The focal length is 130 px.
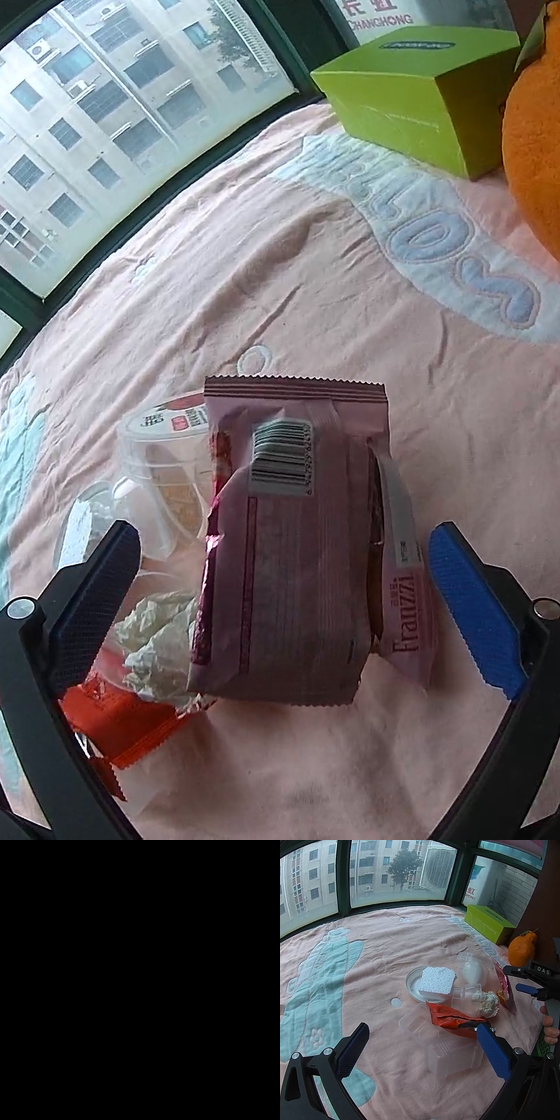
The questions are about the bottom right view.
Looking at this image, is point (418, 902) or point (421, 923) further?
point (418, 902)

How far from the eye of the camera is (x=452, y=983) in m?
0.229

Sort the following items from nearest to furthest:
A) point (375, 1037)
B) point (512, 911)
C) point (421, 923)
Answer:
point (375, 1037) → point (421, 923) → point (512, 911)

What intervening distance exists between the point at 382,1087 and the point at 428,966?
265mm

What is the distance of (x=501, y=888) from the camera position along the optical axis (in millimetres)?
762

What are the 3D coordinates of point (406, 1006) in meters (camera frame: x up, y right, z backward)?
(-0.048, -0.025, -0.237)

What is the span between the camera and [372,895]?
49.5 cm

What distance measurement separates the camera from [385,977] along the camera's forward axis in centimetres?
27.3

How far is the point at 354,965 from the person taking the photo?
285 mm

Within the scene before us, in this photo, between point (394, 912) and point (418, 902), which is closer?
point (394, 912)

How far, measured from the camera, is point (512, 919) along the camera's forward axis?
88.6 cm

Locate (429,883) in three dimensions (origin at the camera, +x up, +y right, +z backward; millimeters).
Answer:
(535, 50, -590)

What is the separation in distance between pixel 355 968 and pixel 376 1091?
0.252 m

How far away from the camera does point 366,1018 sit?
209mm

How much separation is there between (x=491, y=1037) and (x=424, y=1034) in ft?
0.462

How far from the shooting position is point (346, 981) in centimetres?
25.1

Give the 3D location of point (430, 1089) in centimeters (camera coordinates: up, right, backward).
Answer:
(-16.0, 1.5, -14.5)

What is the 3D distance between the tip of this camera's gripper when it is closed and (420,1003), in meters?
0.114

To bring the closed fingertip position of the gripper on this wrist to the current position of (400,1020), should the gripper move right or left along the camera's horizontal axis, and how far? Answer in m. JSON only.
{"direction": "left", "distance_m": 0.034}

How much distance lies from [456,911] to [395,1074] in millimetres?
733

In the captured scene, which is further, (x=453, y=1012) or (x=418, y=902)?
(x=418, y=902)

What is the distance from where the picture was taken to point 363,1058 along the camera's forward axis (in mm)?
163

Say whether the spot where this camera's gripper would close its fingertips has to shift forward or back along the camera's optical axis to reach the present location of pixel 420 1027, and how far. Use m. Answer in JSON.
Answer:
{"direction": "forward", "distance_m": 0.084}

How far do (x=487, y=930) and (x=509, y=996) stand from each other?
0.361m

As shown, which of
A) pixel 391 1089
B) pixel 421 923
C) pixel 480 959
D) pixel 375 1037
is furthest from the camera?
pixel 421 923

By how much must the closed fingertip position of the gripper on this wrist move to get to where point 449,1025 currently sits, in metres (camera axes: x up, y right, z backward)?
(-0.012, 0.033, -0.016)

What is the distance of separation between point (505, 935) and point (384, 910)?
515 mm
